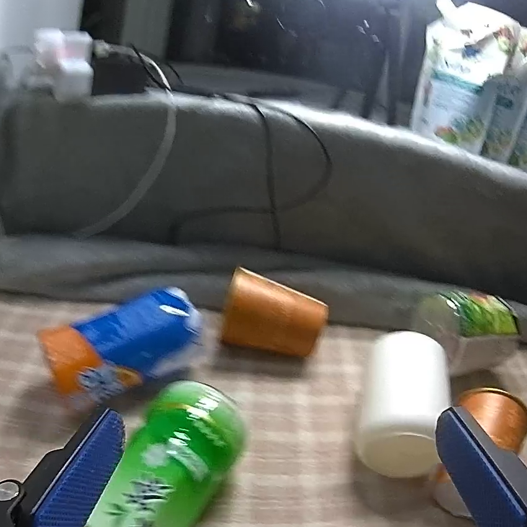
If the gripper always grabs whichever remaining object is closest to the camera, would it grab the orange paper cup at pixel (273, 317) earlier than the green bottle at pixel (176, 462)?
no
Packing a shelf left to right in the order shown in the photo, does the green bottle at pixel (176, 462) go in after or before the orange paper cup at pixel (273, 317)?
before
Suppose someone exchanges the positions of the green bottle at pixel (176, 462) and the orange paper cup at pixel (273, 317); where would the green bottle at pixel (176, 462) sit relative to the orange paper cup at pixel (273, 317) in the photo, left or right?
right
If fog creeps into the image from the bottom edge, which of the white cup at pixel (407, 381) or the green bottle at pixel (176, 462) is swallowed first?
the green bottle
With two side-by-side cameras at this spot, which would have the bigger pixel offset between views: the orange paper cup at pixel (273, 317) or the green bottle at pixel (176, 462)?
the green bottle
